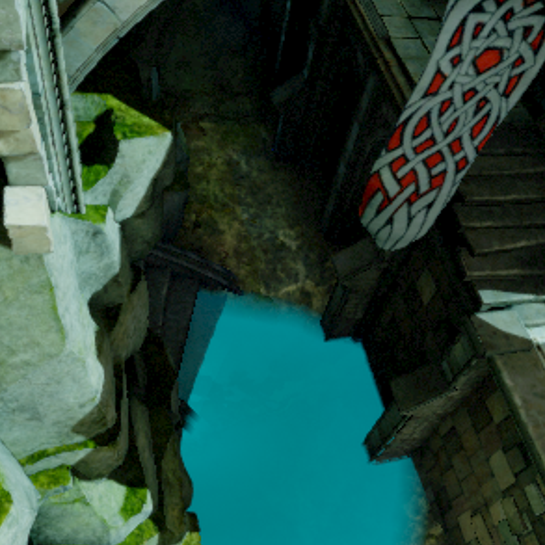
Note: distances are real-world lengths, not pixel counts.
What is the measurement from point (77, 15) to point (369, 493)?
11547 millimetres

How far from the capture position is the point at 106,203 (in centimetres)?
756

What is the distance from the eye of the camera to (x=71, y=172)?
6.59 meters

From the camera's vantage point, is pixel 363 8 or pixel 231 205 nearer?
pixel 363 8

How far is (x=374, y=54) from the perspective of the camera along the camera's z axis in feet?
42.4

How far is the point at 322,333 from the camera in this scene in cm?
1566

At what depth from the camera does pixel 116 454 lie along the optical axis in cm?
805

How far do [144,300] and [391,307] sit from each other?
21.2 ft

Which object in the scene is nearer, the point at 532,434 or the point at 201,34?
the point at 532,434

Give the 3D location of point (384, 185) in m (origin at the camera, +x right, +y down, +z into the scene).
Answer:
(1.61, -1.22, 8.41)

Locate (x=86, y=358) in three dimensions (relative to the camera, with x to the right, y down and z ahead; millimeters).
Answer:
(-2161, 1030, 7147)

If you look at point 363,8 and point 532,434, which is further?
point 363,8

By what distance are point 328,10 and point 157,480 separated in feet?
37.0

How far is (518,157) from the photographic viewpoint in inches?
447

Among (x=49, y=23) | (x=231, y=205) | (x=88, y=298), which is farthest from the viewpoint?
(x=231, y=205)

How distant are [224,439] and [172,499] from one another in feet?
14.9

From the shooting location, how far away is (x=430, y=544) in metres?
12.5

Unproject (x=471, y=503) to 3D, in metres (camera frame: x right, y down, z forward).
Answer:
(3.99, 4.62, 11.37)

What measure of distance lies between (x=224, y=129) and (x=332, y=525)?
38.4ft

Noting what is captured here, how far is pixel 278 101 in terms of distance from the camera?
16476 mm

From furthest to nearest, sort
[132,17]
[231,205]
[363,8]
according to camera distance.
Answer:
[231,205] > [363,8] > [132,17]

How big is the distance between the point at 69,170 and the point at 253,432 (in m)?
9.27

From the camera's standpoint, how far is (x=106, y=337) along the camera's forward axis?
27.1ft
